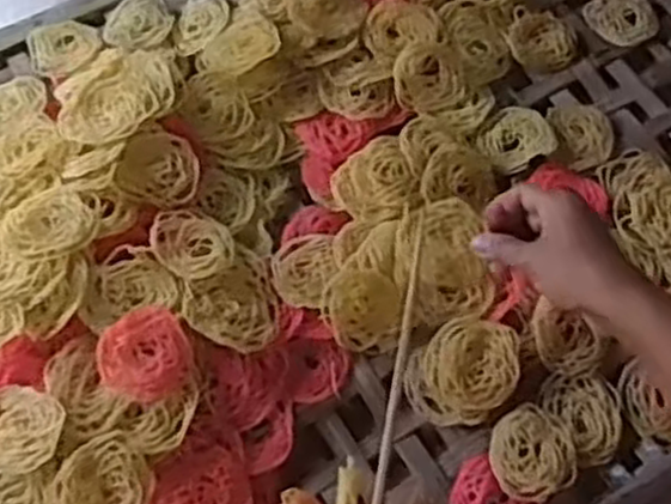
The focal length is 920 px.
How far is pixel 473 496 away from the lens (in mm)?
665

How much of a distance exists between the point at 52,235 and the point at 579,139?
428 millimetres

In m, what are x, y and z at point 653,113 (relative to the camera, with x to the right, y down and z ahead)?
(0.279, -0.121, 0.777)

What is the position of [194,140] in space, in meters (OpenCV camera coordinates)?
(-0.115, -0.093, 0.766)

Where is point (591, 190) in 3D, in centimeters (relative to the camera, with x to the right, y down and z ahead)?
(21.2, -5.0, 74.5)

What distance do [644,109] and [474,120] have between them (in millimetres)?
153

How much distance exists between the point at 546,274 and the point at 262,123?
30.6cm

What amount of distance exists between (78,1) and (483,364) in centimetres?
49.0

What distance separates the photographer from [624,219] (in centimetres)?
72.9

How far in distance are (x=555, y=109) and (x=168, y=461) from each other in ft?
1.390

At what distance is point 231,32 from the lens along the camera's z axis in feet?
2.613

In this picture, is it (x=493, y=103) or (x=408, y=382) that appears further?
(x=493, y=103)

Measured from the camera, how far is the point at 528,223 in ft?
2.057

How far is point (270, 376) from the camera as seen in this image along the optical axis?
702mm

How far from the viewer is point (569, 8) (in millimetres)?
832

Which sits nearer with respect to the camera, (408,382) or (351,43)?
(408,382)

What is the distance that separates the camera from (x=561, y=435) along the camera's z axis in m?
0.676

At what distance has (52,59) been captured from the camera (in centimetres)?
81.1

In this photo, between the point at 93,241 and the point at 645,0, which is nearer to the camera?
the point at 93,241

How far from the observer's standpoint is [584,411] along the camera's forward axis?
68.4 centimetres

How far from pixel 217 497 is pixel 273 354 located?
107 mm
